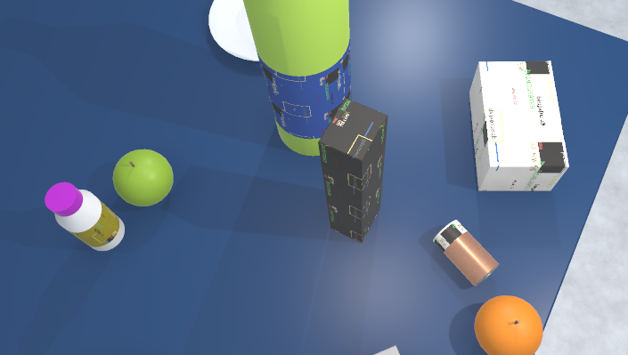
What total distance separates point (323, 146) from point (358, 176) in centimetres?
4.0

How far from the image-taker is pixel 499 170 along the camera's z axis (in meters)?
0.56

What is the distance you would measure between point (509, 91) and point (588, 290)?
1.00 m

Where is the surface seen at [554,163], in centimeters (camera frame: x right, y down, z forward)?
(23.8, -1.4, 54.3)

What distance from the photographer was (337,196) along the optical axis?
0.50 meters

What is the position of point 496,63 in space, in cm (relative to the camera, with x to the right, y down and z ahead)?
(19.8, -12.4, 59.8)

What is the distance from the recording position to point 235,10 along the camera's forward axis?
730 millimetres

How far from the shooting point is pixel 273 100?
22.31 inches

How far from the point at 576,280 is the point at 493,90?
0.99m

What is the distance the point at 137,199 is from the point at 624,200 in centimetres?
134.1

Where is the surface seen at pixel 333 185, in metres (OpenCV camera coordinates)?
(0.017, 0.007, 0.484)

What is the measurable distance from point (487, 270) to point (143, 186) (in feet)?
1.17

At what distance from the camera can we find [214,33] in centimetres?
70.6

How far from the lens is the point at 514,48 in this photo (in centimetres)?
67.9

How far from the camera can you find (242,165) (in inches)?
25.14

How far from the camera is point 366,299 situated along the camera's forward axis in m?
0.56

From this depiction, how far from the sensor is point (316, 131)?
1.922ft

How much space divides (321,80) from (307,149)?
129mm
